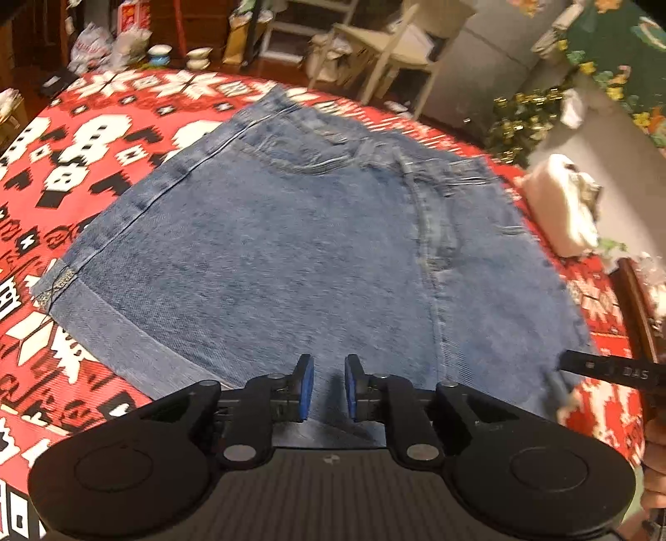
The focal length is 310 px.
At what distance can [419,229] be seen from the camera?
10.49 inches

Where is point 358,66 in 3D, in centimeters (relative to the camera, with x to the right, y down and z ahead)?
(13.7, -117.5, 131.7)

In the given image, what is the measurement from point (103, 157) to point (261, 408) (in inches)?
11.32

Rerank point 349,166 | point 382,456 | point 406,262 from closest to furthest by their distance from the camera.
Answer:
point 382,456, point 406,262, point 349,166

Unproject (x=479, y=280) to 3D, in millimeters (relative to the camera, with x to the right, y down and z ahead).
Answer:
(134, -9, 260)

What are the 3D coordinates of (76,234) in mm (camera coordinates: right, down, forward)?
(-199, -43, 177)

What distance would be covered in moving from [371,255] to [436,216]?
9.6cm

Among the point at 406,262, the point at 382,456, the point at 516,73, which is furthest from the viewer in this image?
the point at 516,73

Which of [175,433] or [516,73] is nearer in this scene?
[175,433]

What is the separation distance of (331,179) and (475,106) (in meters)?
1.723

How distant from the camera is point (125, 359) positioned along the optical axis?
148 mm

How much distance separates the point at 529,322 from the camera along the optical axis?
26.3cm

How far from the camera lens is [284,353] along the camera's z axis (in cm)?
18.4

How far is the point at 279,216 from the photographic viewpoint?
0.743ft

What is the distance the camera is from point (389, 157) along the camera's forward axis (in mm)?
304

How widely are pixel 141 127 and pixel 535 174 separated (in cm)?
53.5

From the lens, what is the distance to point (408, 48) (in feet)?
3.164

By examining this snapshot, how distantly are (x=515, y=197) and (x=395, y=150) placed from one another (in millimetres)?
239

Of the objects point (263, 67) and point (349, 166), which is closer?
point (349, 166)

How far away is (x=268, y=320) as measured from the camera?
0.620 ft

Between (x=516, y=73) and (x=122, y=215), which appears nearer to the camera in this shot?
(x=122, y=215)

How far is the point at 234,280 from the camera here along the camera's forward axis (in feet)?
0.634

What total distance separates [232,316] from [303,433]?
81mm
